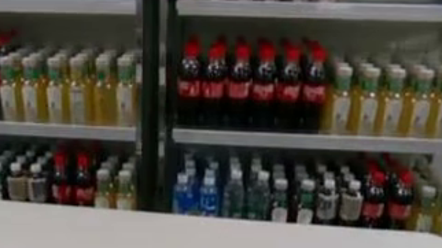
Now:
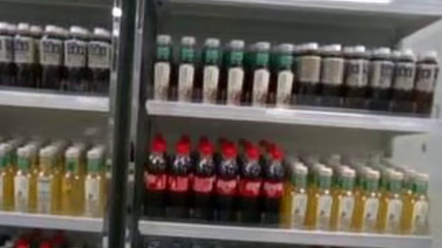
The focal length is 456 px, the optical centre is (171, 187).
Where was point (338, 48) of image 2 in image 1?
out of view
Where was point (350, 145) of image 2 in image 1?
[404, 40]
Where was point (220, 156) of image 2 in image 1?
[257, 59]
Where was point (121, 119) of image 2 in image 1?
[152, 23]
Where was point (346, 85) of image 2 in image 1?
out of view
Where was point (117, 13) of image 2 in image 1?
out of view
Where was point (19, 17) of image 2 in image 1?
out of view
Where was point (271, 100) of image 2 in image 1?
out of view
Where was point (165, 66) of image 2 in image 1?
out of view
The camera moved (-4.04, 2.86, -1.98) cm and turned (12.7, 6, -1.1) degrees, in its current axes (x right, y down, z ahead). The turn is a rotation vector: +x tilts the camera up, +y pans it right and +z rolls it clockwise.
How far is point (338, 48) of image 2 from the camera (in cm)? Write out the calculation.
In image 1: out of view, so can't triangulate
Estimated depth: about 137.6 cm
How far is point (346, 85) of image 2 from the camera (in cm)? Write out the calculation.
In image 1: out of view, so can't triangulate
Estimated depth: about 138.1 cm
